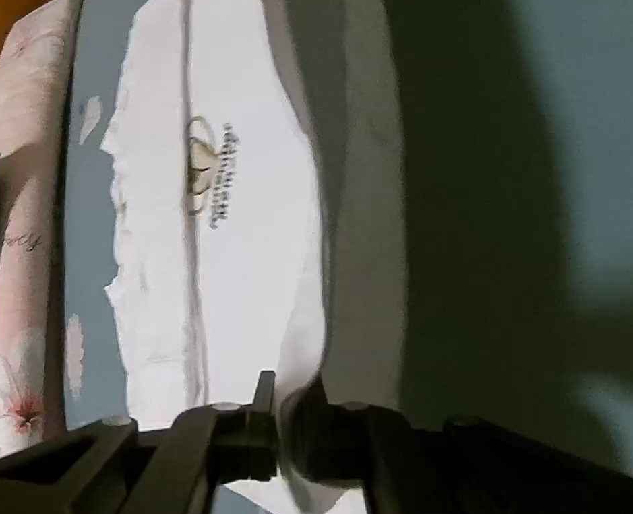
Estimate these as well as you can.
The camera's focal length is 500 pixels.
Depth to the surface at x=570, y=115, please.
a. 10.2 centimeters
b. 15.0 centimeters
b
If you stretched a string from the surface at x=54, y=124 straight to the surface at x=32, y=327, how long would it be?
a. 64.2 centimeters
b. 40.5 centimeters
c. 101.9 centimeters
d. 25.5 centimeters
b
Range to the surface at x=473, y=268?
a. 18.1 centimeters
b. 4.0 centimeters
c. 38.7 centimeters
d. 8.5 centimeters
a
